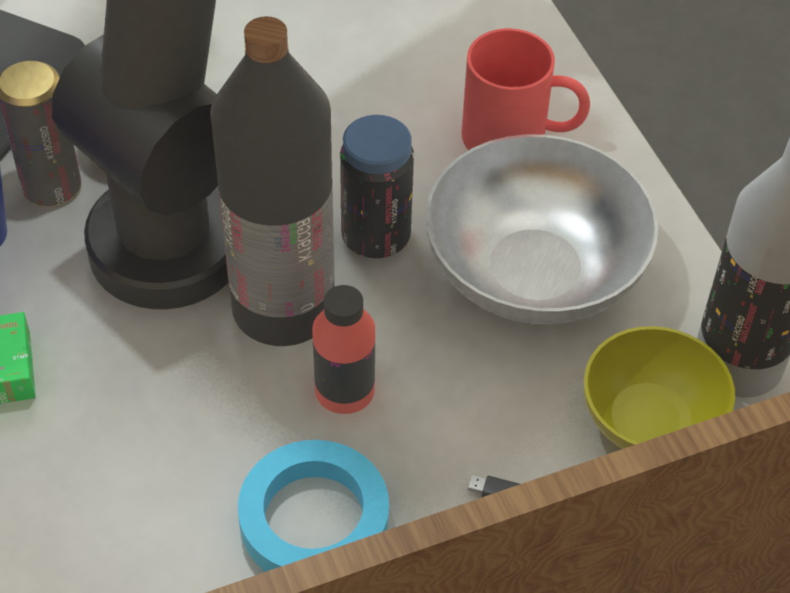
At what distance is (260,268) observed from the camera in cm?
121.1

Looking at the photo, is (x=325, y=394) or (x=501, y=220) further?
(x=501, y=220)

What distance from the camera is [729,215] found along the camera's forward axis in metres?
2.52

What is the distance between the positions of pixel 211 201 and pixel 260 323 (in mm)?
134

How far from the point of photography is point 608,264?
1.33 metres

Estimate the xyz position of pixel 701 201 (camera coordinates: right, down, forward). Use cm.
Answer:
(50.3, -15.6, 253.6)

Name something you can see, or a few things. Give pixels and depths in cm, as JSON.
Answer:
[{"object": "jar", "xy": [376, 186], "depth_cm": 126.9}, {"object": "bowl", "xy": [541, 228], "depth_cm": 136.9}]

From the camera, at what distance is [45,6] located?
60.64 inches

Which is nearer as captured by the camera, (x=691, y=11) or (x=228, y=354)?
(x=228, y=354)

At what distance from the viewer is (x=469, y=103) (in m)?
1.39

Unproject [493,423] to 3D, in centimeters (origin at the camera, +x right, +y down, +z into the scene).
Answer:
(7.9, 10.2, 124.7)

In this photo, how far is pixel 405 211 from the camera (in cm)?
131.3

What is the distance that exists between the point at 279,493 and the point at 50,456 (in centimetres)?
18.5

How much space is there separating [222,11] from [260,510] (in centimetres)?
58.5

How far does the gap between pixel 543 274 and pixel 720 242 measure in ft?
3.98

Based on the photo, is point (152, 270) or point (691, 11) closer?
point (152, 270)

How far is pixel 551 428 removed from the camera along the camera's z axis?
4.086ft

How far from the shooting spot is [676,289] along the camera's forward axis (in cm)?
133.5
